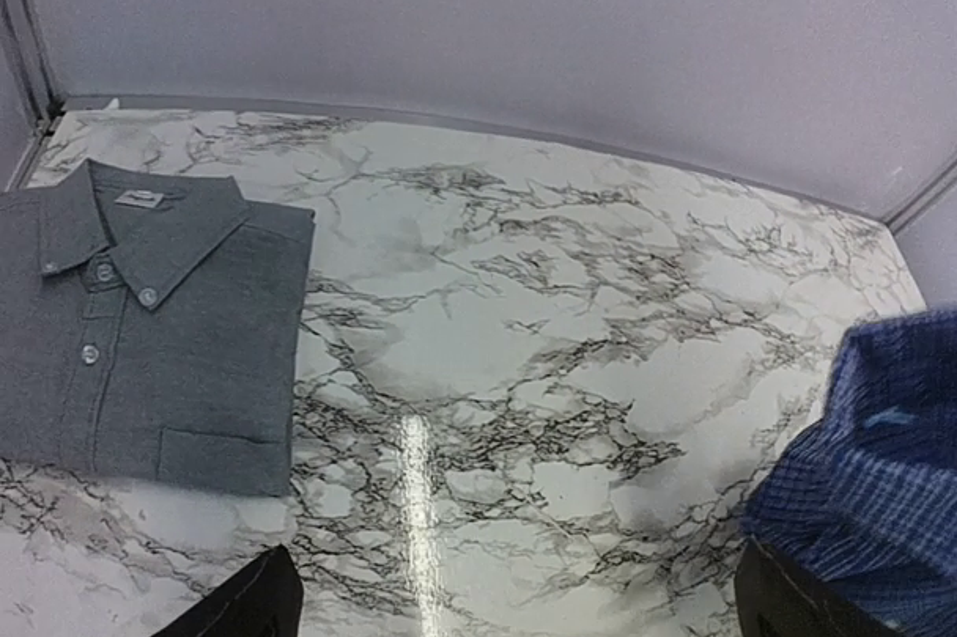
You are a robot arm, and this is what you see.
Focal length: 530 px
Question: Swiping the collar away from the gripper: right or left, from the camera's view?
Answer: left

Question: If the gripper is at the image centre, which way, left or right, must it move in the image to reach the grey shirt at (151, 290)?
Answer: left

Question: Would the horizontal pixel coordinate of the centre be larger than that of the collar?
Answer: yes

